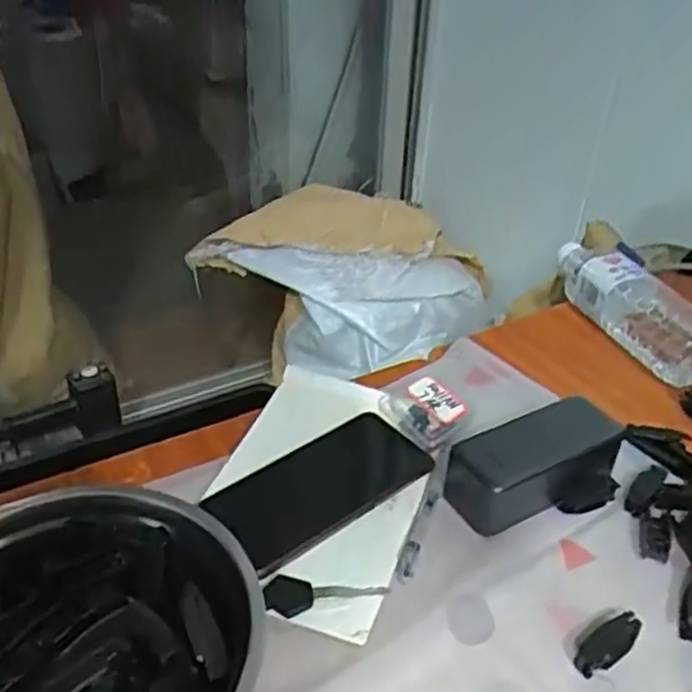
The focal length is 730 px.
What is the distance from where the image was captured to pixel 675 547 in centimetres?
49.5

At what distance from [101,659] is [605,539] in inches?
13.27

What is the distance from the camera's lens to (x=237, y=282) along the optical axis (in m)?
1.277

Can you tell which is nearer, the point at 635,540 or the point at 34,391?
the point at 635,540

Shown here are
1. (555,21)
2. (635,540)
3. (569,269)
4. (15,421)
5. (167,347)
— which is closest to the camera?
(635,540)

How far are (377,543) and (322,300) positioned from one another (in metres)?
0.726

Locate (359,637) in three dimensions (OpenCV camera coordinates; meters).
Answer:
(0.008, 0.175, 0.437)

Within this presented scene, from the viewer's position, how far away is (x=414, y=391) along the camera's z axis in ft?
1.881

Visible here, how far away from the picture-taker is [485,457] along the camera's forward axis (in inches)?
19.87

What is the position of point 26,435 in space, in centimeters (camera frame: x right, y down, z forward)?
(-51.6, 14.4, 117.6)

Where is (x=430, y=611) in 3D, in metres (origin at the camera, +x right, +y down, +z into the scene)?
(0.052, 0.165, 0.452)

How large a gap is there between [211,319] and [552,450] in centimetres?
103.3

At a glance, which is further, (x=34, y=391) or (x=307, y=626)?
(x=34, y=391)

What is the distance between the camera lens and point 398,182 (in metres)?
1.267

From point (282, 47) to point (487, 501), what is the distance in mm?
1061

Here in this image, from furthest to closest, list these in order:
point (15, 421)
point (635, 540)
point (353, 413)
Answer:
point (15, 421) → point (353, 413) → point (635, 540)

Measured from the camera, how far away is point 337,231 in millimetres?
1194

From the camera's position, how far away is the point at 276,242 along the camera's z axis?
1.158 meters

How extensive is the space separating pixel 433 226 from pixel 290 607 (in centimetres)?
90.5

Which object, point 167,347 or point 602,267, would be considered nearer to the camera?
point 602,267

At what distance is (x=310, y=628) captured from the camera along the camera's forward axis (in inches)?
17.60

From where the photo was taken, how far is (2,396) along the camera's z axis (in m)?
1.278

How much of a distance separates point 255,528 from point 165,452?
161 millimetres
